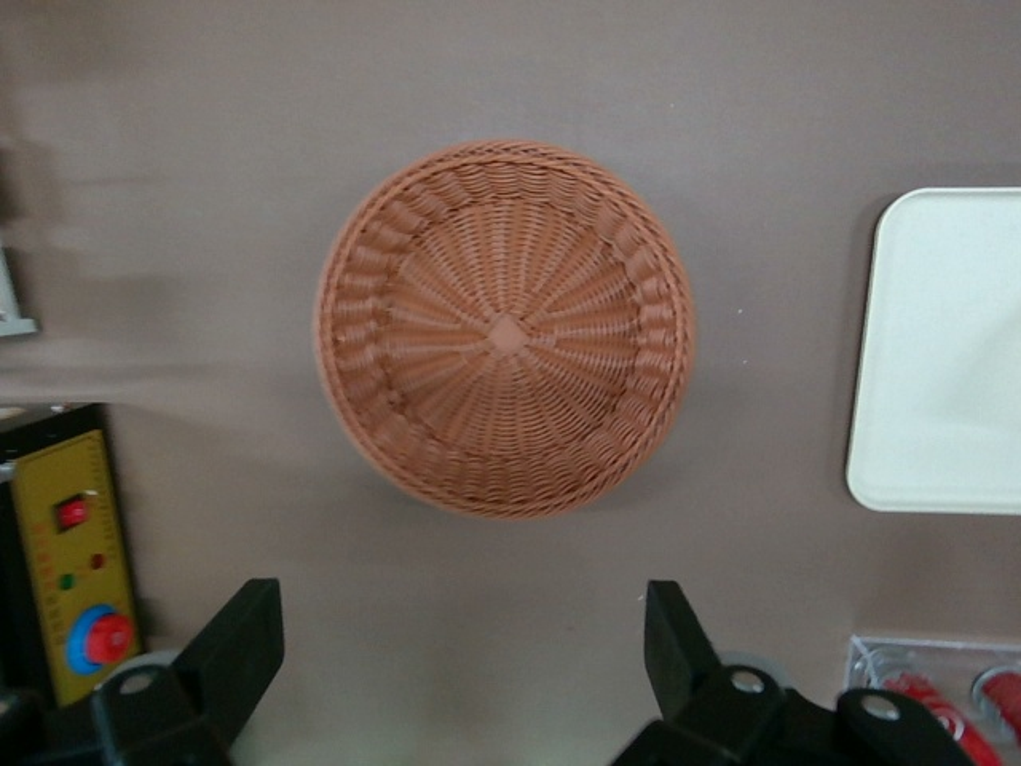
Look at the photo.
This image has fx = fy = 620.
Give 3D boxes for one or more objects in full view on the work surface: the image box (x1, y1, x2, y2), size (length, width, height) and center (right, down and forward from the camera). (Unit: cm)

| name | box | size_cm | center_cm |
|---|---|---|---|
| round wicker basket | [316, 140, 694, 519] | [28.2, 28.2, 5.9] | [-0.5, -3.9, 50.4] |

